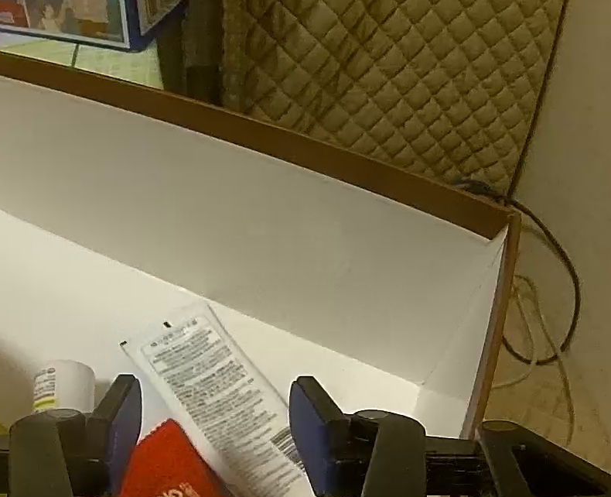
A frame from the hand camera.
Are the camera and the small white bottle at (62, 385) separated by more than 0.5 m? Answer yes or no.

No

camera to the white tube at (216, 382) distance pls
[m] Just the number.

0.249

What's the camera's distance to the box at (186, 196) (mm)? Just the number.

231

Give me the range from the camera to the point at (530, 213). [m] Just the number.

0.748

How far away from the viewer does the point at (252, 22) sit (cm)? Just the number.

51.6

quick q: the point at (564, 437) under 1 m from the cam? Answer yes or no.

Yes

